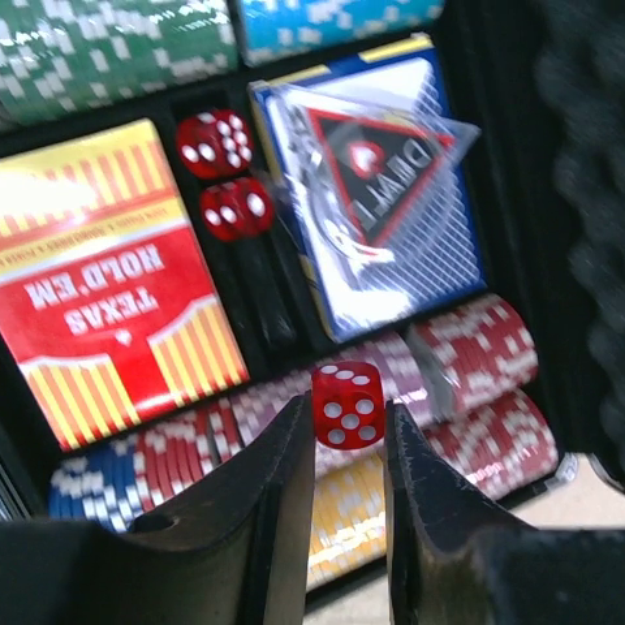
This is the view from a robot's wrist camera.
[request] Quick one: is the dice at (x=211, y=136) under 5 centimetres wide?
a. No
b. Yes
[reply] b. Yes
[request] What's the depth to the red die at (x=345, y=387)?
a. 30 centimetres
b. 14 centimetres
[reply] b. 14 centimetres
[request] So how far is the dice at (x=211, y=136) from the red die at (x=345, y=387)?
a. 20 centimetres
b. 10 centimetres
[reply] b. 10 centimetres
